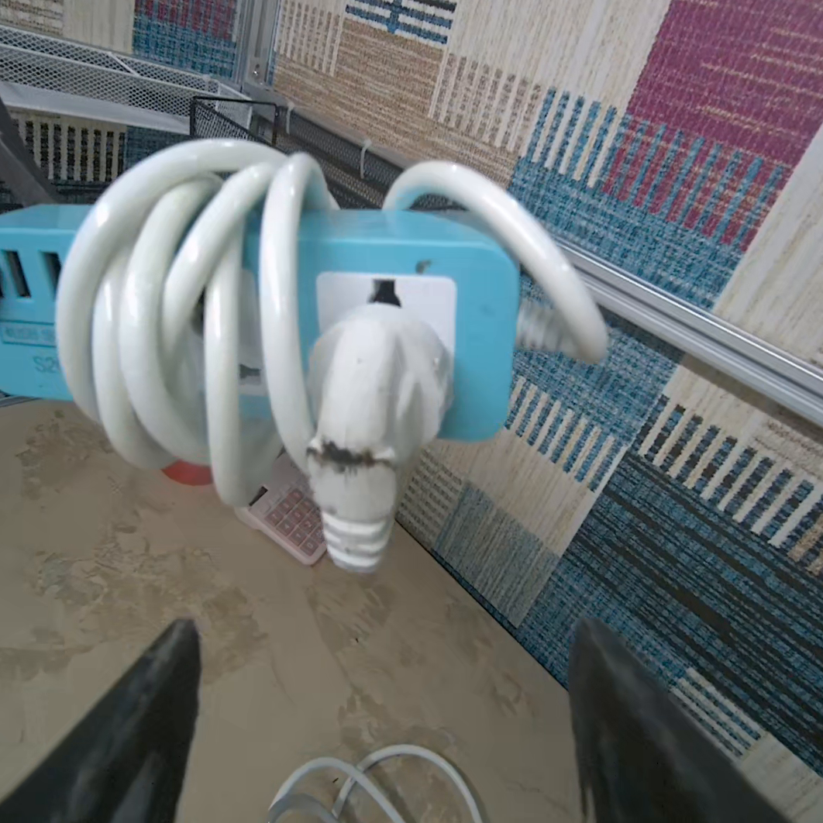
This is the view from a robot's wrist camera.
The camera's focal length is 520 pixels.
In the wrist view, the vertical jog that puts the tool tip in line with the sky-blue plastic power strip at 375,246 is 54 mm up.
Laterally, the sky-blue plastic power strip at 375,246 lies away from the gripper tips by 4 mm to the left.
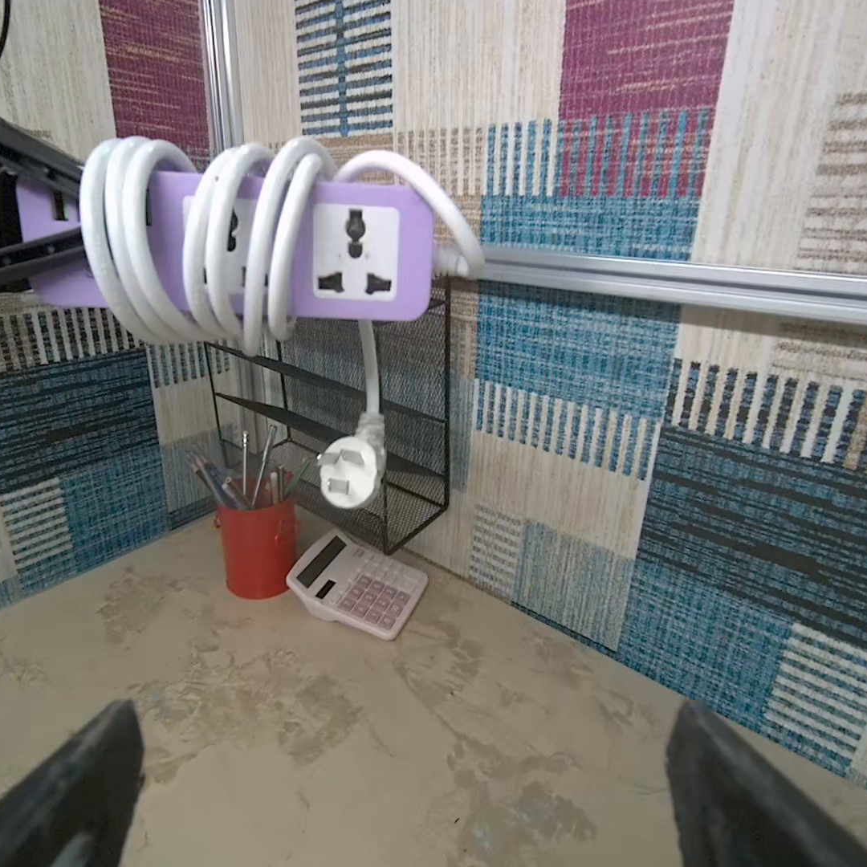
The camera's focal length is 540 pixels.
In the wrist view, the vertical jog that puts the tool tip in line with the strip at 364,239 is 55 mm up.
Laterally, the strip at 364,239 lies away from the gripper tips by 19 mm to the left.
